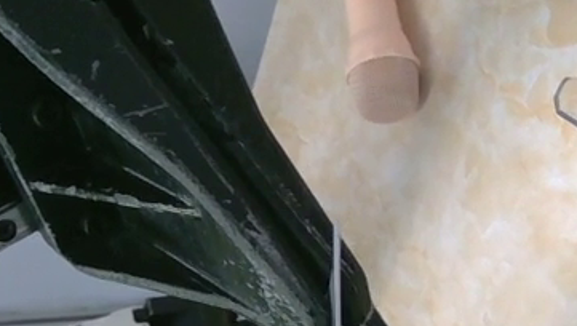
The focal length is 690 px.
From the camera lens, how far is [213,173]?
0.432ft

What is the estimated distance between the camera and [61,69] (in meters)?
0.133

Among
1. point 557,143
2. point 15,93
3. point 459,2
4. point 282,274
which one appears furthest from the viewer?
point 459,2

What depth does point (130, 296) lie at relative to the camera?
2.879 feet

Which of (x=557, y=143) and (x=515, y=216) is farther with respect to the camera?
(x=515, y=216)

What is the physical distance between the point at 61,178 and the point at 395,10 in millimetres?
352

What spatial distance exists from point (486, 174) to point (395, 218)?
98mm

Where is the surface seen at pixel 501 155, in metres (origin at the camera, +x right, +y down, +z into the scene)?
(0.124, -0.004, 0.397)

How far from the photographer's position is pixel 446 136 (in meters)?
0.443

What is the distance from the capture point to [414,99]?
459 millimetres

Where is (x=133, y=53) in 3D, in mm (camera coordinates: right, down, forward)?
(-28, -20, 135)

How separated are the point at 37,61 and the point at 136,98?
19mm

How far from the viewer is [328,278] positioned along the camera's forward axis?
5.10 inches

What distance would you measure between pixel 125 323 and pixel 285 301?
0.382 m

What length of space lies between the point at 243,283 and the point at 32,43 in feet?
0.194

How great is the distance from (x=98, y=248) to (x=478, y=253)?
0.958ft

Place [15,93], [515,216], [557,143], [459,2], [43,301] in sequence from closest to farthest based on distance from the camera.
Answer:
[15,93] → [557,143] → [515,216] → [459,2] → [43,301]

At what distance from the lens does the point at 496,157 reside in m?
0.400

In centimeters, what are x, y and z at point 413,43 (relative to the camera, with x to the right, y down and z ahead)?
(8.5, -7.9, 47.6)

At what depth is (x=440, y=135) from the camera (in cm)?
44.7

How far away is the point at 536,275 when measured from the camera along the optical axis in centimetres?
36.8

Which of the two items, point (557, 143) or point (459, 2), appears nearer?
point (557, 143)

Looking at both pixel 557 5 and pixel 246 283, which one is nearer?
pixel 246 283
